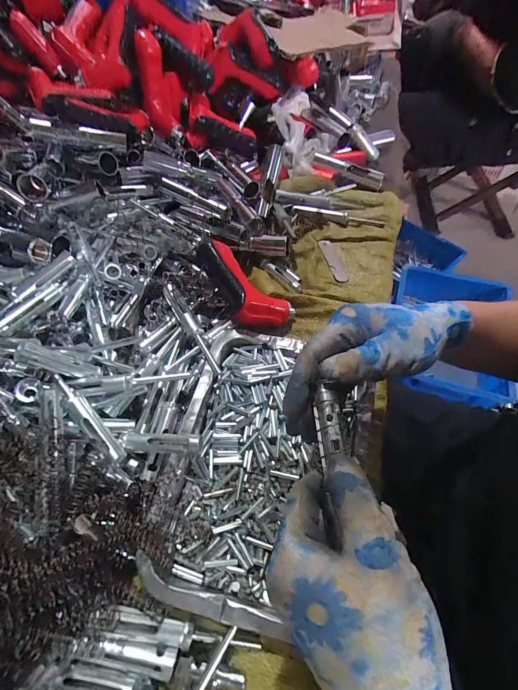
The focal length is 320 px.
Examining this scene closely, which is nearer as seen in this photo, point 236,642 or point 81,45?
point 236,642

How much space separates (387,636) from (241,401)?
0.221m

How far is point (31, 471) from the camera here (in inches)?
10.47

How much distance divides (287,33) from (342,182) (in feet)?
1.426

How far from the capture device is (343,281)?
1.427 feet

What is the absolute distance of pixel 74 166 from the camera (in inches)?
18.41

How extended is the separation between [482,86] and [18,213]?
117.3 centimetres

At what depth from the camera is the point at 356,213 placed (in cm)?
49.9

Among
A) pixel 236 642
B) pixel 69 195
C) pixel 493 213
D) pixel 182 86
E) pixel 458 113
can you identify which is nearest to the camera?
pixel 236 642

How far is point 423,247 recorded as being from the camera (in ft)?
3.776

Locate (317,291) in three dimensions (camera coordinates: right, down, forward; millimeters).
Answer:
(78, -71, 421)

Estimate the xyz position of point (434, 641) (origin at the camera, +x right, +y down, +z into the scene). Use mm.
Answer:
(75, 127, 135)

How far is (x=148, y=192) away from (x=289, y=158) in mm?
237

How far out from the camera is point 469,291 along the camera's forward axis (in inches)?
33.21

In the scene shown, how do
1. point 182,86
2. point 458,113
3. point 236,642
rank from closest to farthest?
1. point 236,642
2. point 182,86
3. point 458,113

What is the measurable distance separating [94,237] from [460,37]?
3.691 feet

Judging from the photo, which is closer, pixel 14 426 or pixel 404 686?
pixel 404 686

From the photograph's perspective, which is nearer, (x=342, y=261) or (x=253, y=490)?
(x=253, y=490)

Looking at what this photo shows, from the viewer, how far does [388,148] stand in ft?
1.957

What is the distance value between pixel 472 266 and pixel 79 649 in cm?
179.9

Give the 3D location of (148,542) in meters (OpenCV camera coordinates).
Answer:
(-0.094, 0.167, 0.266)

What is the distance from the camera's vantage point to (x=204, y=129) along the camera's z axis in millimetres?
517

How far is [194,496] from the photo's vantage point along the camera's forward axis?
295 mm
